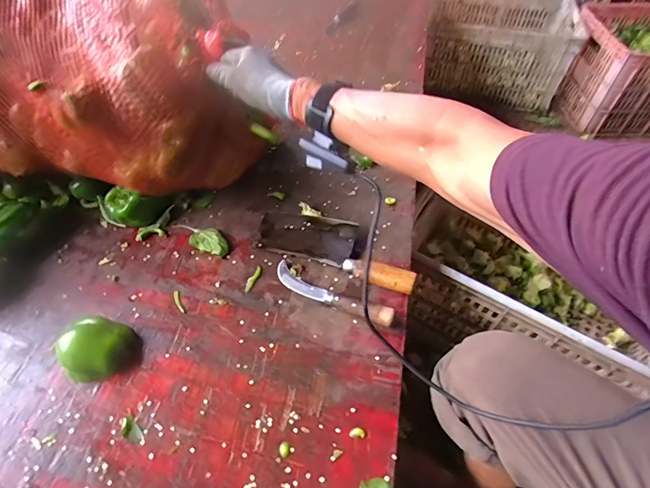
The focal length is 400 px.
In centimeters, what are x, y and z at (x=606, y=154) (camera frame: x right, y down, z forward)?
(16.0, -5.1, 22.7)

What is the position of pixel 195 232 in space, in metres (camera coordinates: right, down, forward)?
(-0.202, -0.018, 0.621)

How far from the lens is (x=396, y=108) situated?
0.38 metres

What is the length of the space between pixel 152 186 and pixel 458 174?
0.40 meters

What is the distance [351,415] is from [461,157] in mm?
306

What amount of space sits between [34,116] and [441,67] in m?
1.26

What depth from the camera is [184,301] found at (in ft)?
1.79

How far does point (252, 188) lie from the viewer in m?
0.70

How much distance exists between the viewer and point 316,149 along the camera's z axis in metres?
0.47

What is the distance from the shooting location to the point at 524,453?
0.39 meters

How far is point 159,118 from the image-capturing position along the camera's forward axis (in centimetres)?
47.9

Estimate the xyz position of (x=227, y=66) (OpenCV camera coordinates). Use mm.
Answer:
(-120, -219, 491)

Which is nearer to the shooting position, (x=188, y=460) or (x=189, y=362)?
(x=188, y=460)

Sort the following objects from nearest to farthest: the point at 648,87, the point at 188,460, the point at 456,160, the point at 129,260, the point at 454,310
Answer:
the point at 456,160 → the point at 188,460 → the point at 129,260 → the point at 454,310 → the point at 648,87

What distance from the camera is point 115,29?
0.46 m

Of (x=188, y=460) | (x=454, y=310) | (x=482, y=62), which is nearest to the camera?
(x=188, y=460)

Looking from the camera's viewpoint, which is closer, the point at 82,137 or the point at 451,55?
the point at 82,137

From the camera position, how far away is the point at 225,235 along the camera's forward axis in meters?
0.61

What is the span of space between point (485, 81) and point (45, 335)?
56.19 inches

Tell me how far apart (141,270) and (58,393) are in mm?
179

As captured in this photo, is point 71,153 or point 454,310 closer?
point 71,153

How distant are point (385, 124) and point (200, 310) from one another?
1.126ft

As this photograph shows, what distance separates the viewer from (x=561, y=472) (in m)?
0.37
